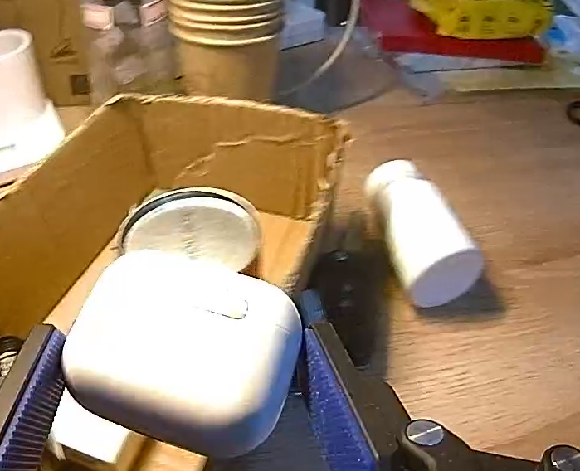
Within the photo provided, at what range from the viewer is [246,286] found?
11.3 cm

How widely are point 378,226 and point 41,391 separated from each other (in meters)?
0.211

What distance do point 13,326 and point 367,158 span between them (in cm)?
24.7

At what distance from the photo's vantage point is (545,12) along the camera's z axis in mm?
423

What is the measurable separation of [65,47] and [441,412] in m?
0.344

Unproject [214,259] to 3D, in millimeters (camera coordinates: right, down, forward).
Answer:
(-27, 9, 184)

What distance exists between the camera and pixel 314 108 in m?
0.391

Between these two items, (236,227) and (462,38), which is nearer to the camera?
(236,227)

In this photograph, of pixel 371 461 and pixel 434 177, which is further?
pixel 434 177

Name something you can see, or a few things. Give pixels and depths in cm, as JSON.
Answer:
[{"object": "white bottle", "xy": [426, 233], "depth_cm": 24.0}, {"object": "white earbud case", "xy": [181, 353], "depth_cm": 10.1}]

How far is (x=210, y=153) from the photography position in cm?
27.7

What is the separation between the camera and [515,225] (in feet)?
1.012

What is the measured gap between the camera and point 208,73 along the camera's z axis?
30.2 cm

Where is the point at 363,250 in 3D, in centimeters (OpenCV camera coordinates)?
(4.1, 0.9, 28.3)

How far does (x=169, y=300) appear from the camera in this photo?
4.26 inches

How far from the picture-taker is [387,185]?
274 mm

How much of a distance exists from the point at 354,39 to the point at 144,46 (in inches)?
10.57

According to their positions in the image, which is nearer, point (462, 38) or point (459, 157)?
point (459, 157)
